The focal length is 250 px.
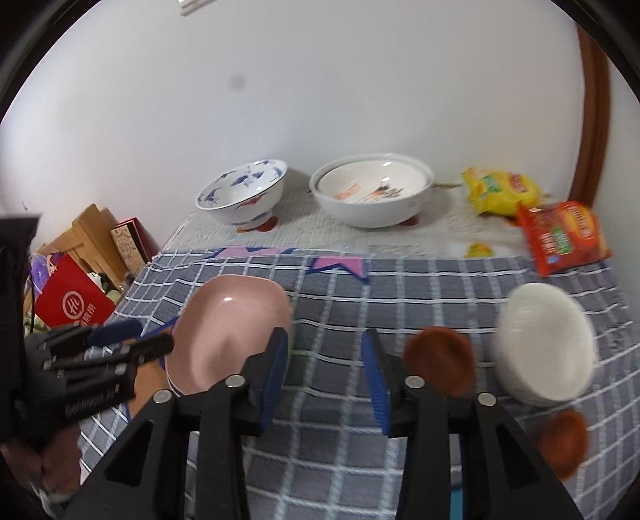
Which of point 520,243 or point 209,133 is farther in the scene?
point 209,133

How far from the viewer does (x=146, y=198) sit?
0.577 metres

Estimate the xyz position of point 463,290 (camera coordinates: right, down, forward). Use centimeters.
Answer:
(16.4, 2.0, 25.9)

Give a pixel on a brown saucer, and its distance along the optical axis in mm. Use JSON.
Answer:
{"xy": [440, 360], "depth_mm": 201}

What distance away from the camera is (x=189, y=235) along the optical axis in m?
0.471

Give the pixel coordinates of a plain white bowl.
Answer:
[544, 343]

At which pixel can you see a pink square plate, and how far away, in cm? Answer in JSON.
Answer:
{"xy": [236, 324], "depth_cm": 26.3}

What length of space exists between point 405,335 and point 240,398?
0.673 feet

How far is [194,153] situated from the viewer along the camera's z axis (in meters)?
0.476

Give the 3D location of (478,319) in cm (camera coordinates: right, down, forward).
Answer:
(17.0, 5.2, 23.1)

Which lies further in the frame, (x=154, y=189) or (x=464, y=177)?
(x=154, y=189)

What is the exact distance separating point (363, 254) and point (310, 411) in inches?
8.16

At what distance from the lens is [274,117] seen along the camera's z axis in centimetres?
41.0

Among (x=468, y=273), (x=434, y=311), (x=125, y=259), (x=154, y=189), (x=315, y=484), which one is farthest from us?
(x=125, y=259)

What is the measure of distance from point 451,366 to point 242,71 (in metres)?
0.571

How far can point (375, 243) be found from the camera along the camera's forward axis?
0.336 m

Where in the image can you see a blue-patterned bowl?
[244, 196]

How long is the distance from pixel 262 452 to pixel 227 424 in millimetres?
178

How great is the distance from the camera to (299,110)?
1.299 ft

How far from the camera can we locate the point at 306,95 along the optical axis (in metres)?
0.373

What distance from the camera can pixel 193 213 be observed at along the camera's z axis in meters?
0.549

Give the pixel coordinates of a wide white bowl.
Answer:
(371, 196)
